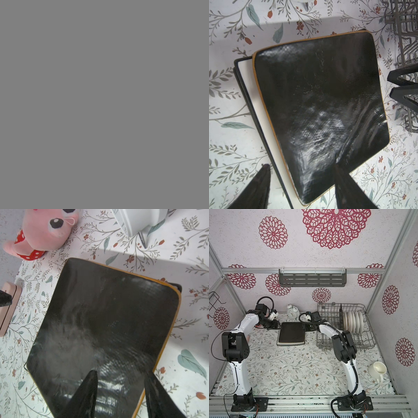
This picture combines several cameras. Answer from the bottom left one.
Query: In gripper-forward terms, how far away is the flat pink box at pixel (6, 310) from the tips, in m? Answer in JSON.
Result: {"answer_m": 0.266}
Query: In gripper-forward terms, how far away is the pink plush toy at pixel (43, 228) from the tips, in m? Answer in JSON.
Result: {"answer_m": 0.231}
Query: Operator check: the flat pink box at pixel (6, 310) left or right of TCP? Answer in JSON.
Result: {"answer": "left"}
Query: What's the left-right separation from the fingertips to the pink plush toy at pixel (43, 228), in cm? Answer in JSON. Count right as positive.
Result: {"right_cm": -15.9}
